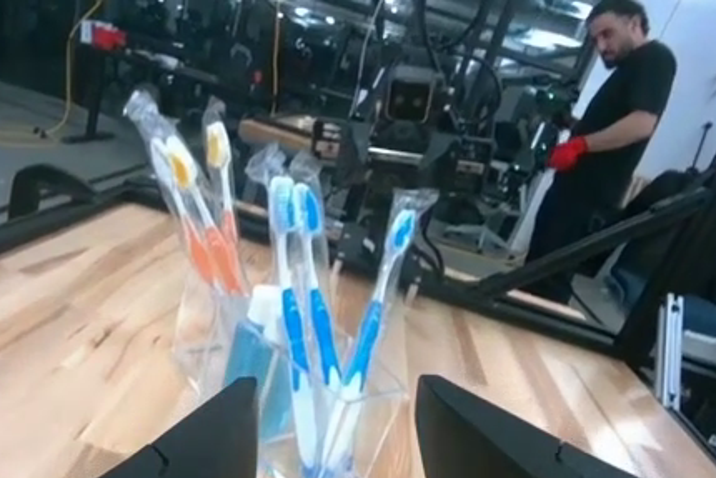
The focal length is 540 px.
(1) Gripper needs to face the blue toothbrush at (308, 200). What's the shift across and up/down? Answer in centimetres. Digits only. Count right and down as positive.
Solution: [-0.3, -0.5]
(2) Would a 9 cm advance of the TCP along its approach vector fall short of the blue toothbrush at (308, 200)? Yes or no?
Solution: Yes.
